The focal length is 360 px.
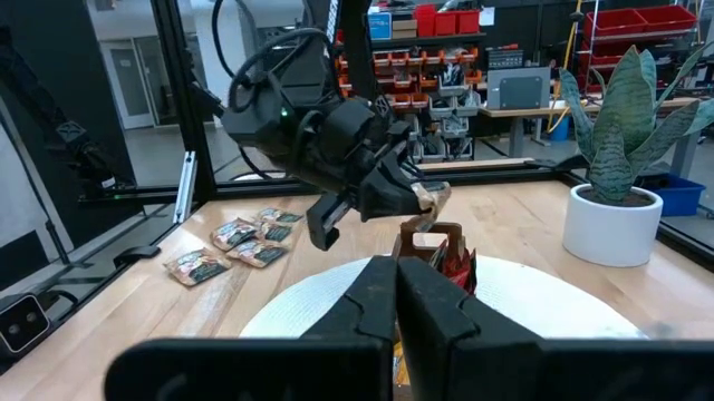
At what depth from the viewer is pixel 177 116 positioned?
68.2cm

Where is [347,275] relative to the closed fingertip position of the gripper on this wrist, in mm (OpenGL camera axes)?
(-22, -72, -337)

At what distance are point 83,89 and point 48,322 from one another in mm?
3107

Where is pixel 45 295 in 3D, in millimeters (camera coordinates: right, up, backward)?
(-347, -104, -399)

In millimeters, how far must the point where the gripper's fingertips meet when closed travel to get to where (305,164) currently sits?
303

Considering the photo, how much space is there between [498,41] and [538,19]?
413mm

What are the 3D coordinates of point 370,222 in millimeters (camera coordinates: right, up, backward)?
(23, -33, -598)

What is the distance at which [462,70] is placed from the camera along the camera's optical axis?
2643 mm

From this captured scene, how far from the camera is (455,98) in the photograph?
8.670 ft

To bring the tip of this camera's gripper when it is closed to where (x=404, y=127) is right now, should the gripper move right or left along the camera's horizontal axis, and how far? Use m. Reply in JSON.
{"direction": "right", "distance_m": 0.046}

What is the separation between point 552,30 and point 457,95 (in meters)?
1.673

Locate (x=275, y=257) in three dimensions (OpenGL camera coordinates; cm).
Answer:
(-11.4, -7.8, -50.7)

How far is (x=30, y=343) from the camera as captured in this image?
1.196 ft

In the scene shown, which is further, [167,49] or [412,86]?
[412,86]

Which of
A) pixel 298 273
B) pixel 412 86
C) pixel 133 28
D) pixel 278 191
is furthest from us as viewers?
pixel 133 28

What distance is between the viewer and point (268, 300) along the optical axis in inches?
16.45

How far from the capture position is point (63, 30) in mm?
2585

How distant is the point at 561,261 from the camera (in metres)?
0.443

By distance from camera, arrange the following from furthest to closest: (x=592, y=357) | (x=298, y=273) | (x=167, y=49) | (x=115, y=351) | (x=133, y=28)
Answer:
(x=133, y=28)
(x=167, y=49)
(x=298, y=273)
(x=115, y=351)
(x=592, y=357)

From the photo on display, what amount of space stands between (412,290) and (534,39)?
4131mm

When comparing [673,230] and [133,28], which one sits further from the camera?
[133,28]

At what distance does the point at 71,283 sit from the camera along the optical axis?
7.942 ft

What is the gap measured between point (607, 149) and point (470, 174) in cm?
35.2

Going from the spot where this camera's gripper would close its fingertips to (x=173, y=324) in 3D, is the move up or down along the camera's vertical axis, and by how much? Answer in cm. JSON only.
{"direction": "down", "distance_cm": 11.4}

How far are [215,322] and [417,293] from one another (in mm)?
367

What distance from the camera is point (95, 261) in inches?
106.99
